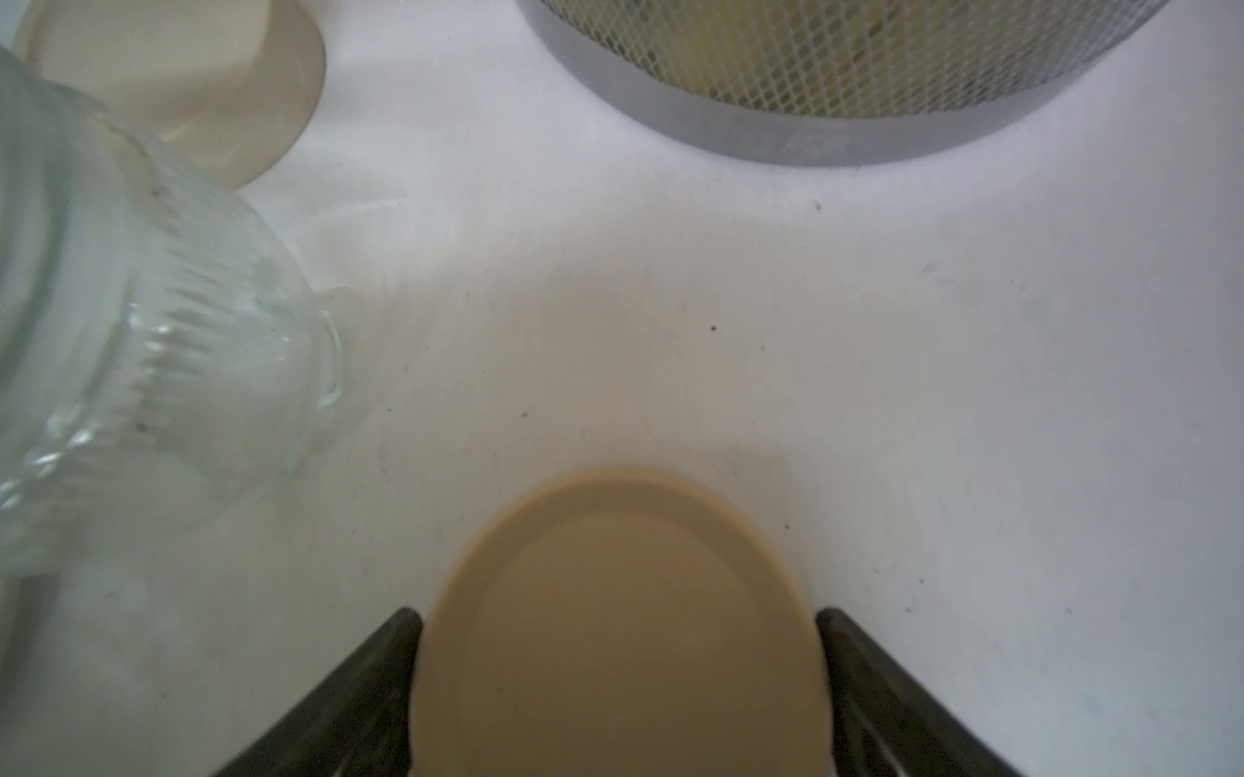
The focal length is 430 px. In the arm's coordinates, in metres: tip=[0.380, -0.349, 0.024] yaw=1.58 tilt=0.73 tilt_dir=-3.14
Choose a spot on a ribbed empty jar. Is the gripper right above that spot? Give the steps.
Ribbed empty jar: pixel (135, 322)
Where the gripper would land: (620, 624)
Gap right in the image: about -0.073 m
Gap up in the image: about 0.050 m
Image right, in the arm's axes = (cos(yaw), sin(yaw)) = (cos(1.58), sin(1.58)) = (-0.009, 1.000)
Image up, in the arm's axes = (-sin(yaw), cos(yaw)) = (-1.000, -0.009)
Move = gap right * image right + gap up * image up = -0.073 * (-0.009, 1.000) + 0.050 * (-1.000, -0.009) = (-0.049, -0.073) m
Goal = tip + move = (0.380, -0.349) + (-0.049, -0.073) = (0.331, -0.422) m
Length of the move = sqrt((-0.049)^2 + (-0.073)^2) = 0.088 m
Lined up (within 0.02 m)? 0.088 >= 0.02, so no
